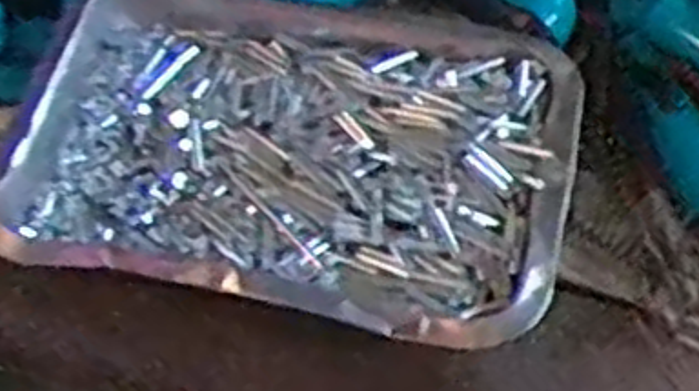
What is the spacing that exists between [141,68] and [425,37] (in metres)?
0.145

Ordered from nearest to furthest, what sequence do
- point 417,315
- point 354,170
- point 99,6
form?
point 417,315 → point 354,170 → point 99,6

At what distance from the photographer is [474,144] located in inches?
21.79

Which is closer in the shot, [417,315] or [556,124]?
[417,315]

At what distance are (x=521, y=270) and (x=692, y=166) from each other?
0.123 meters

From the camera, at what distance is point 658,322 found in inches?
20.57

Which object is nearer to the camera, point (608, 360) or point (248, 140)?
point (608, 360)

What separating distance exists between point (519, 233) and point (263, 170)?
126mm

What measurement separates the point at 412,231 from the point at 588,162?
9.4 cm

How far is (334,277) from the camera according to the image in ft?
1.730

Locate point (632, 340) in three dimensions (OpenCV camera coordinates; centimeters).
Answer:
(12.7, 6.5, 51.8)

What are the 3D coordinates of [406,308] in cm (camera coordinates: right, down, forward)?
(2.5, 4.9, 50.6)

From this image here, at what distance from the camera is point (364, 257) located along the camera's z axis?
21.03 inches

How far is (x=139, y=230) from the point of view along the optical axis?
0.549 meters

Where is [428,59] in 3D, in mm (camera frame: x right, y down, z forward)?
(40, -69, 597)

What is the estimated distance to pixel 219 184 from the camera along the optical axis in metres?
0.559

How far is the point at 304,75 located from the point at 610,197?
16.3cm

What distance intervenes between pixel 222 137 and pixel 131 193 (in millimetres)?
51

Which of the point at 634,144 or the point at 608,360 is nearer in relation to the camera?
the point at 608,360

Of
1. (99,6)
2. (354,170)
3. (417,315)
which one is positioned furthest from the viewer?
(99,6)

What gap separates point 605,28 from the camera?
609mm

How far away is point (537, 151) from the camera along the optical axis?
0.548m

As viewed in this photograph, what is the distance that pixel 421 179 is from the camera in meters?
0.548
